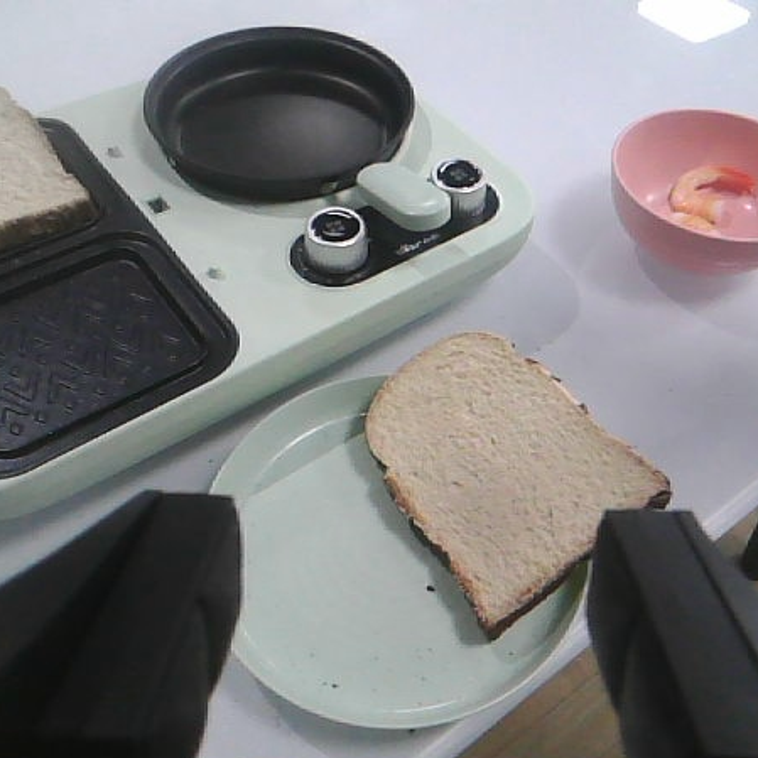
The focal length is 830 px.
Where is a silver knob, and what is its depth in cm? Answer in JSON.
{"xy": [335, 235], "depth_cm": 43.8}
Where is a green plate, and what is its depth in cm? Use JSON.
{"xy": [358, 628], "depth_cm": 37.9}
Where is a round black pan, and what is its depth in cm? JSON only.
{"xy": [260, 113], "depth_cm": 54.4}
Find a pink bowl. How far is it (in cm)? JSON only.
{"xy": [672, 142], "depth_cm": 56.7}
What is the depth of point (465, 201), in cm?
47.2
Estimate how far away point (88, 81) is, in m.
0.654
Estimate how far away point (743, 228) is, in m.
0.559
